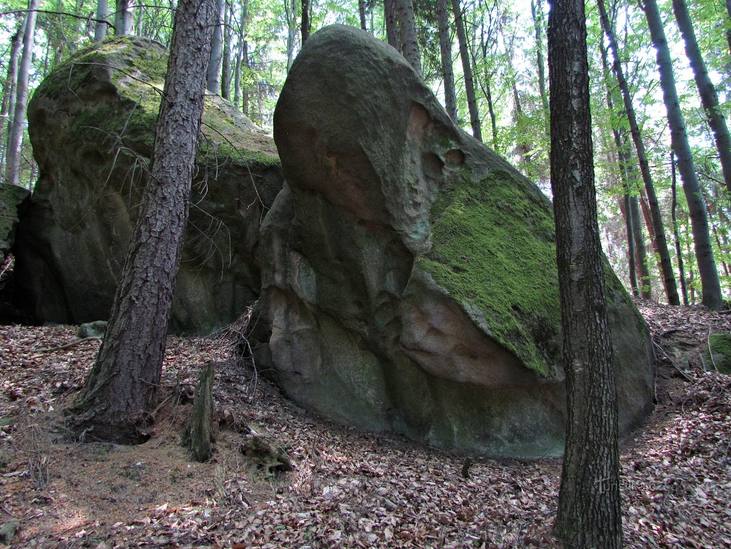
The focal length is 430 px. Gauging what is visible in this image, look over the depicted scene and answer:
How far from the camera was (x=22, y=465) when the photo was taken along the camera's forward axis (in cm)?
339

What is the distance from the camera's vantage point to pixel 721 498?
3840 mm

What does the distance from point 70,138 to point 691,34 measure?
1211 centimetres

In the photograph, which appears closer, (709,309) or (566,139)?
(566,139)

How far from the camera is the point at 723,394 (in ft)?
17.9

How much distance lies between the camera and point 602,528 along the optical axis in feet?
10.1

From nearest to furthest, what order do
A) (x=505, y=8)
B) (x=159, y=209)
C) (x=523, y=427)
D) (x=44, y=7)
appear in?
(x=159, y=209), (x=523, y=427), (x=505, y=8), (x=44, y=7)

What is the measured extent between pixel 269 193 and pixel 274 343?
2.80 meters

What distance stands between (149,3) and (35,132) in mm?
7505

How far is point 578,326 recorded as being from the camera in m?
3.21

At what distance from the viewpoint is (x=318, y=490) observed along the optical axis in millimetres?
3879

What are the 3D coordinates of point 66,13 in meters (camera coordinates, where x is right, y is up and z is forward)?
(-2.83, 2.48, 4.11)

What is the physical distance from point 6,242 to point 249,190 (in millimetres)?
4402

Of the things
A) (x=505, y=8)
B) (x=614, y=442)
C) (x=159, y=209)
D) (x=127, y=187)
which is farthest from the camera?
(x=505, y=8)

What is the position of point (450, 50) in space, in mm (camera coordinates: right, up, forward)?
(2225, 5841, 11305)

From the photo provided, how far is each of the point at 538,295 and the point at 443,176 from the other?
210 centimetres

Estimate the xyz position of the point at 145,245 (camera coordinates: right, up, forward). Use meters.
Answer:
(-2.16, 0.28, 4.27)

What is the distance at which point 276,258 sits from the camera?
250 inches

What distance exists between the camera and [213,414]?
4.17 metres

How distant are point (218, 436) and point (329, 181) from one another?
3.25m

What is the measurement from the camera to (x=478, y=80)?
16141 mm

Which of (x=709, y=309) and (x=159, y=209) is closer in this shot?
(x=159, y=209)

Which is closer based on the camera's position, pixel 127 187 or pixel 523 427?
pixel 523 427
